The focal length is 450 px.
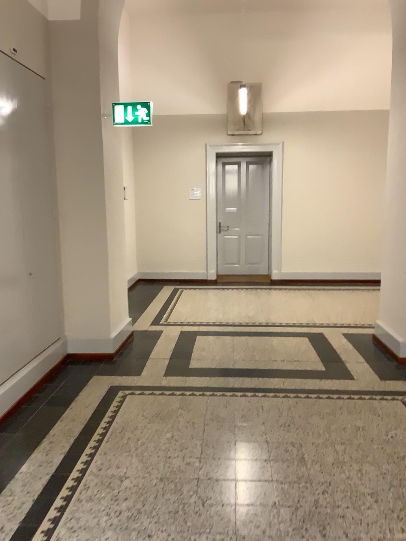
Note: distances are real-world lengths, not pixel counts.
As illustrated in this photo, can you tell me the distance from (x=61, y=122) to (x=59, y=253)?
1.15 metres

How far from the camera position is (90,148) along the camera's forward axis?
4.12 m

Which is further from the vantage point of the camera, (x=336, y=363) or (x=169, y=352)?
(x=169, y=352)

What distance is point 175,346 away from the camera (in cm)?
457

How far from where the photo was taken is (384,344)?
4.52m

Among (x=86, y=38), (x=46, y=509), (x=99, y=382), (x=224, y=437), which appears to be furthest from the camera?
(x=86, y=38)

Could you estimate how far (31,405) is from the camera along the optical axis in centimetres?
329

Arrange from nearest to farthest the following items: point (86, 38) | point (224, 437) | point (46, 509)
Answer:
point (46, 509) → point (224, 437) → point (86, 38)

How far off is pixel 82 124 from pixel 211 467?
306cm

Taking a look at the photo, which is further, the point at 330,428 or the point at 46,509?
the point at 330,428

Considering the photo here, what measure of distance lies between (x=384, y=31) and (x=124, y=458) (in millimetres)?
4946

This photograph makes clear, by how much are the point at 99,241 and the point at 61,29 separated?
184 centimetres

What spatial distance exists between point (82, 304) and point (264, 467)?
2.41m

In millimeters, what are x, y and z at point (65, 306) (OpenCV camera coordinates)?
(-1285, 349, 4203)

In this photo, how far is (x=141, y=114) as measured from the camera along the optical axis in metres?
4.07

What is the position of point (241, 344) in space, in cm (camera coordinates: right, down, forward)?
(38, 77, 462)

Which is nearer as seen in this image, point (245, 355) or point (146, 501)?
point (146, 501)

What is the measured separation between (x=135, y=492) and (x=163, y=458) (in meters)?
0.33

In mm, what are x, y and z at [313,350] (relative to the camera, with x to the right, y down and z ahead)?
(1068, 802, 4430)

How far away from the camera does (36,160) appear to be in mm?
3627

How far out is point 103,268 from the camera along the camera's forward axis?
4.30m

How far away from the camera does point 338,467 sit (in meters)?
2.52

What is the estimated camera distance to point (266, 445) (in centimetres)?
275
